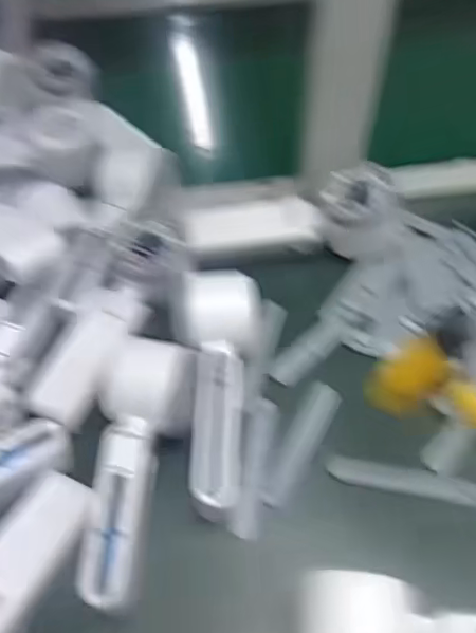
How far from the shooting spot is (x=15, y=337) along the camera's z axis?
1.409 feet

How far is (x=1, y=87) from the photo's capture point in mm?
574

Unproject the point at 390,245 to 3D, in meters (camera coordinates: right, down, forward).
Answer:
(0.119, -0.055, 0.504)

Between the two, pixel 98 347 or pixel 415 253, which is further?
pixel 415 253

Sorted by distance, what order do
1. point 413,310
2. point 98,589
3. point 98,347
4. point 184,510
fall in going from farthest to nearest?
point 413,310, point 98,347, point 184,510, point 98,589

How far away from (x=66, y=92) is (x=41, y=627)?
457 mm

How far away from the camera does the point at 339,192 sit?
0.495 metres

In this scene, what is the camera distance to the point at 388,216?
0.499 m

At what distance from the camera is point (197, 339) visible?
1.417ft

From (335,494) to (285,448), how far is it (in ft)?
0.142

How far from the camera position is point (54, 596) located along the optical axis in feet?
1.124

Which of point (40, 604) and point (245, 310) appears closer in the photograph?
point (40, 604)

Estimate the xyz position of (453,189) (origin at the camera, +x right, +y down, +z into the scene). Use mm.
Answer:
(168, -99, 509)

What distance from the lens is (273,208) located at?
0.523 meters

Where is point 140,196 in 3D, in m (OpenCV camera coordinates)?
(-0.078, -0.095, 0.507)

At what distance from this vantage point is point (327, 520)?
0.403m

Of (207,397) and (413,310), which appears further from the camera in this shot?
(413,310)

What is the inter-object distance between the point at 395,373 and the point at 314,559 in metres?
0.143

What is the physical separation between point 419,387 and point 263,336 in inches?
5.85

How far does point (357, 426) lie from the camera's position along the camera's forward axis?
42.5 cm

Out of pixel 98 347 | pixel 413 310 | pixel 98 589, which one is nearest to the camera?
pixel 98 589

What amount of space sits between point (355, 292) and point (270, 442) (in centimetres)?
14.1

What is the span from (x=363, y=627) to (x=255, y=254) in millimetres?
277
